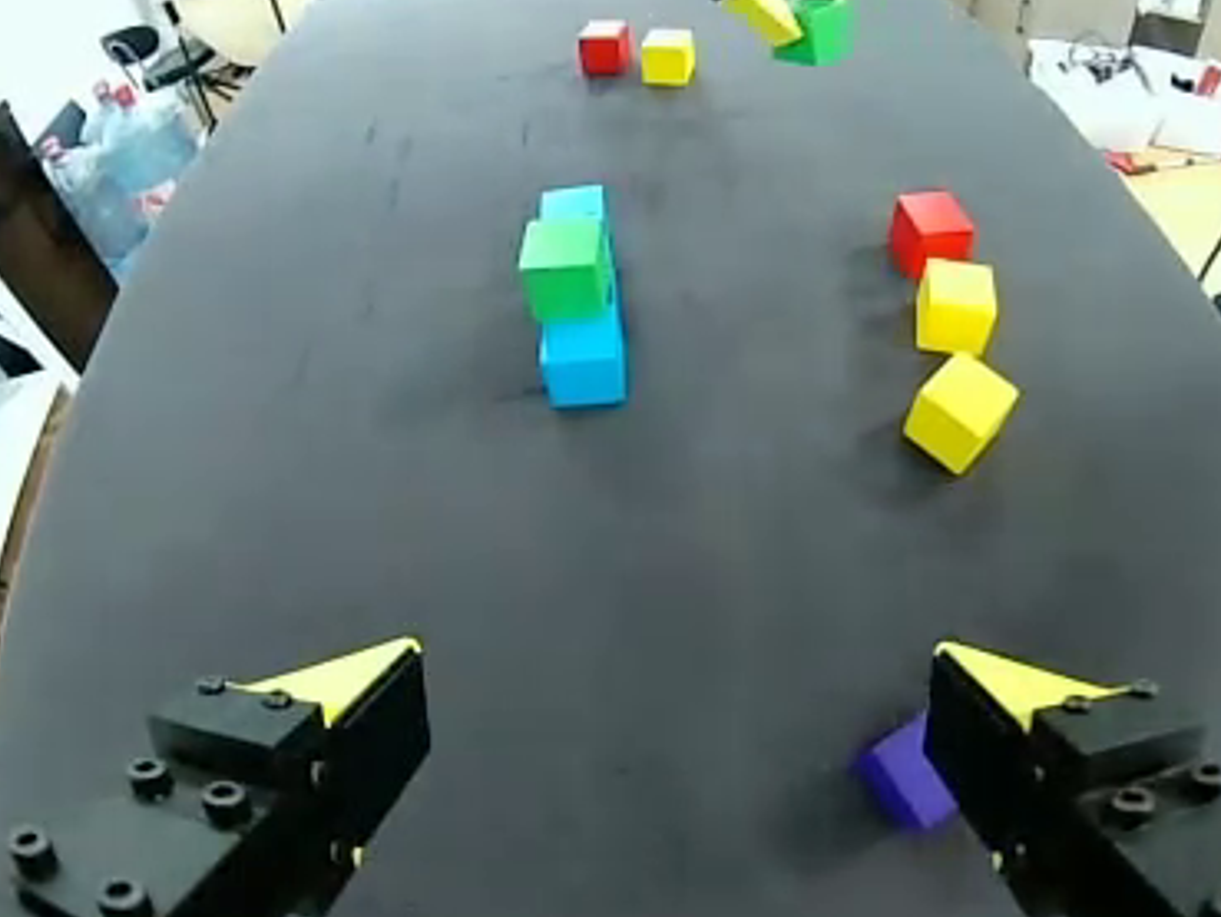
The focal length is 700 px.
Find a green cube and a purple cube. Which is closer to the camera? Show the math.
Green cube: pixel (564, 259), depth ≈ 25.7 cm
Purple cube: pixel (895, 766), depth ≈ 17.3 cm
Comparison: 17.3 < 25.7
Closer: purple cube
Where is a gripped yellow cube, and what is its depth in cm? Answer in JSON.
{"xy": [666, 51], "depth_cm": 43.0}
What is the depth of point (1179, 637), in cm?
21.0
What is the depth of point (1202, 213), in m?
1.562
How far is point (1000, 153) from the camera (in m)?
0.395
